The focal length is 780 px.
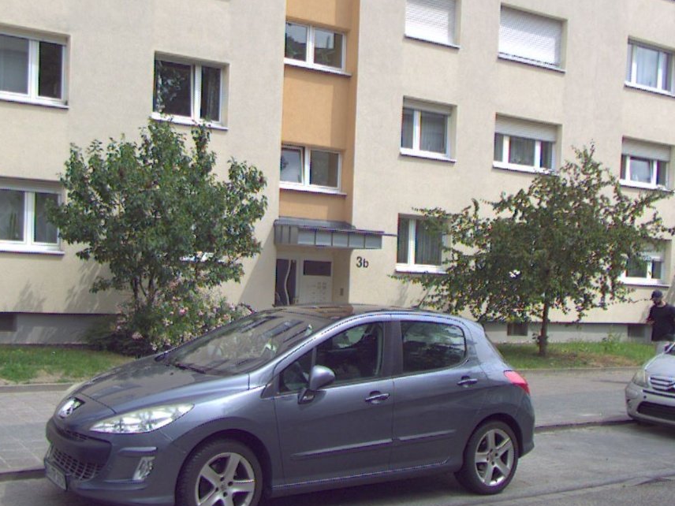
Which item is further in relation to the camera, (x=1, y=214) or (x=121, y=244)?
(x=1, y=214)

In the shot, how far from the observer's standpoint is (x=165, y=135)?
13.8 metres

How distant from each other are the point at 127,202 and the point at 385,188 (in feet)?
26.9

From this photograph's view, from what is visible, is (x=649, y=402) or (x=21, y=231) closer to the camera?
(x=649, y=402)

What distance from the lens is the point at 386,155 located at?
19396 millimetres

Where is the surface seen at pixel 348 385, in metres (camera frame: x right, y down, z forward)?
(0.07, 0.95, 5.79)

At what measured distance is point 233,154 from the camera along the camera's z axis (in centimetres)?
1696

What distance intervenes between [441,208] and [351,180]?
2213 millimetres

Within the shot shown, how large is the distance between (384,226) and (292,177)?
3214mm

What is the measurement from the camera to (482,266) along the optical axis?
689 inches

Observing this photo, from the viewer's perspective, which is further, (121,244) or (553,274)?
(553,274)

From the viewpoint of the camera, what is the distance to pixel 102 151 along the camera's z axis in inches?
606

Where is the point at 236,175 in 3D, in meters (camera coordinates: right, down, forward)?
(-2.23, -1.63, 17.04)

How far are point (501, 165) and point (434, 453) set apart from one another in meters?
16.1

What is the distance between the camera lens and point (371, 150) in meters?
19.2

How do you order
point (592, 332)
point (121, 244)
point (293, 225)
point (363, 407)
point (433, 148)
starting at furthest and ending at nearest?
point (592, 332), point (433, 148), point (293, 225), point (121, 244), point (363, 407)

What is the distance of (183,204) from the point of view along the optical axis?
44.6 feet

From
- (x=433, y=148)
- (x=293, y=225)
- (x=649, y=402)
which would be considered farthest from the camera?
(x=433, y=148)

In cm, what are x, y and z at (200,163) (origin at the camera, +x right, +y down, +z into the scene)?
(-252, -158, 1419)

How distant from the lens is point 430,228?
60.2 ft

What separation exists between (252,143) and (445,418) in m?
11.7

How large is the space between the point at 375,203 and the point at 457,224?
2.01 m

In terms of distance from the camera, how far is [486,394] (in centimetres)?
670
